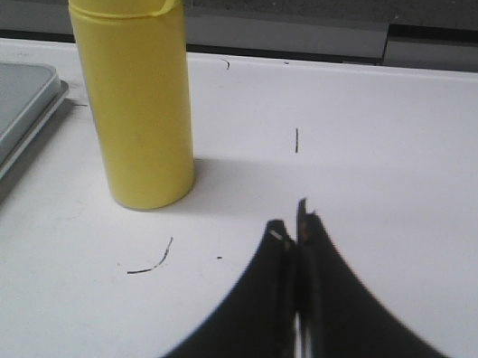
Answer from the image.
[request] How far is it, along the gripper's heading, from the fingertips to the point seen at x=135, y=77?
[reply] 6.0 inches
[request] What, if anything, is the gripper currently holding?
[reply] The gripper does not appear to be holding anything.
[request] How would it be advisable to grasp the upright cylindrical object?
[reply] Grip it gently around its sides.
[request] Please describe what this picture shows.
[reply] The picture shows a white surface with several dark marks, on which a yellow cylindrical object stands near the edge of a flat grey object, with dark gripper fingers in the foreground.
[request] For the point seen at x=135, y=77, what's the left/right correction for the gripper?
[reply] left: 3.6 inches
